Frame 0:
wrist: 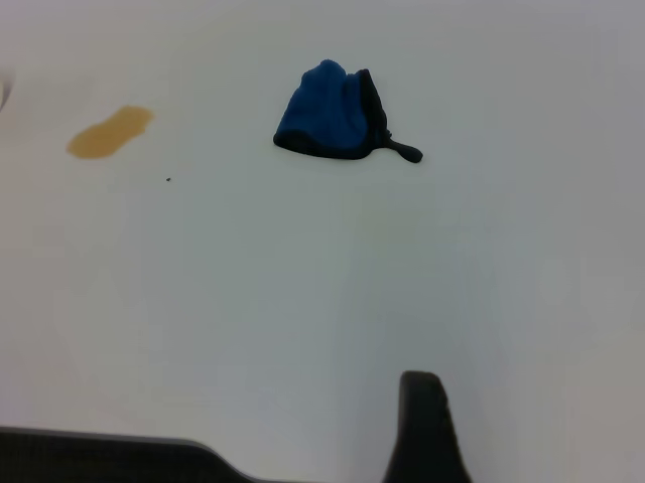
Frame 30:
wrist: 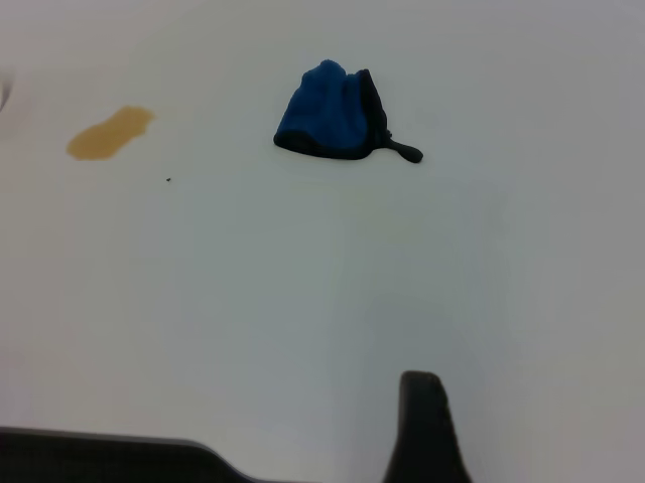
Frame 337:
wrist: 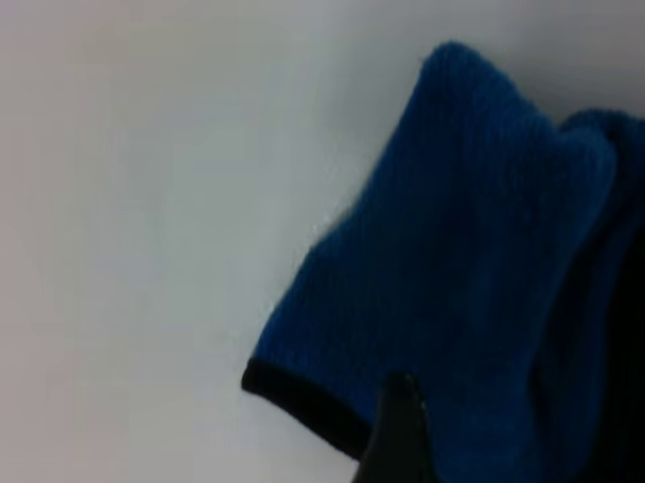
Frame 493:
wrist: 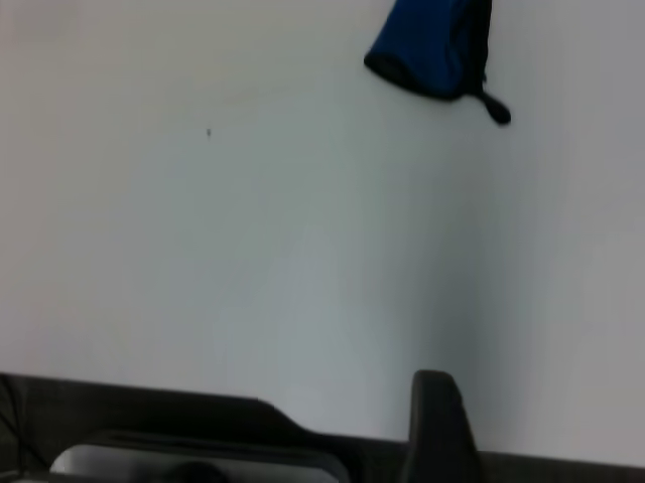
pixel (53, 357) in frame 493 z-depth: 56 centimetres
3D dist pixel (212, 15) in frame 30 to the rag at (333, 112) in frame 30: 22 centimetres
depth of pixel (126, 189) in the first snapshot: 59 centimetres
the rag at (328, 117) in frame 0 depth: 62 centimetres
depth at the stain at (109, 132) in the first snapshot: 63 centimetres
